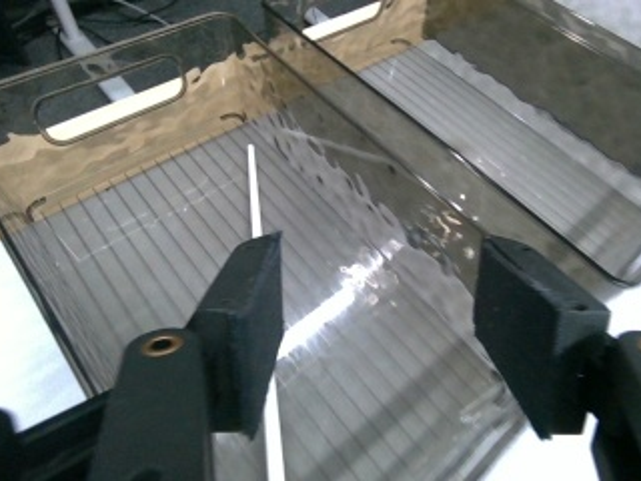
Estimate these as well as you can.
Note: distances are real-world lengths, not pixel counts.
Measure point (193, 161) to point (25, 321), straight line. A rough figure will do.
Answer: 5 in.
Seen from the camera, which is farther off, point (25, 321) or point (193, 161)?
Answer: Point (193, 161).
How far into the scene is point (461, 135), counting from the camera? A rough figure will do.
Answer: 13 in.
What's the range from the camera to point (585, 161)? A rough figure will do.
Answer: 12 in.
